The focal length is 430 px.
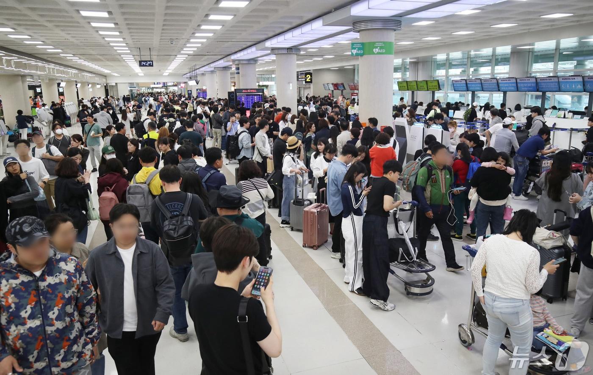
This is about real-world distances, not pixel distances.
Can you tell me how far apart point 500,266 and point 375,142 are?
14.7ft

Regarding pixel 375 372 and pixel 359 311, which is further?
pixel 359 311

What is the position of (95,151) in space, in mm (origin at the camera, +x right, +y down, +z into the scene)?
(-5643, -1007, 11961)

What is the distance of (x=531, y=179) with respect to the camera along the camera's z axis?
387 inches

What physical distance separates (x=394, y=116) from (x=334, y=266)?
887cm

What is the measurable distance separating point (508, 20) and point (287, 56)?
29.7 ft

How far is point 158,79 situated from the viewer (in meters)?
61.2

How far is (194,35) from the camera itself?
15.8 meters

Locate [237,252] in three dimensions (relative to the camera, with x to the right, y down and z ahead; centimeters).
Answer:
(-28, 31, 204)

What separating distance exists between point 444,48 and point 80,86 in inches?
1697

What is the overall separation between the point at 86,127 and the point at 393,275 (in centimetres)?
955

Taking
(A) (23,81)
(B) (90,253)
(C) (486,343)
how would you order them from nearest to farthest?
(B) (90,253)
(C) (486,343)
(A) (23,81)

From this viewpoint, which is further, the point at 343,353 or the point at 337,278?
the point at 337,278

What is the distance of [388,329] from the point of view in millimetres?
4504

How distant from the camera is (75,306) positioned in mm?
2465

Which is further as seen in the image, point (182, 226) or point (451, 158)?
point (451, 158)

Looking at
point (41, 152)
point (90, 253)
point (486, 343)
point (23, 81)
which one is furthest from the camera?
point (23, 81)

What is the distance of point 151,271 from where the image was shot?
2.89 m

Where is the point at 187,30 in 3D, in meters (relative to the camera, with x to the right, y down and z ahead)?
(-3.62, -5.23, 14.12)

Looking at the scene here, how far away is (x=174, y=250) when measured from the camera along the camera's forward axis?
3.90 metres

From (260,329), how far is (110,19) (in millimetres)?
11828

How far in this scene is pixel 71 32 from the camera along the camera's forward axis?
45.8 feet

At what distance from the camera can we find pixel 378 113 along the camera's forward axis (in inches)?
466
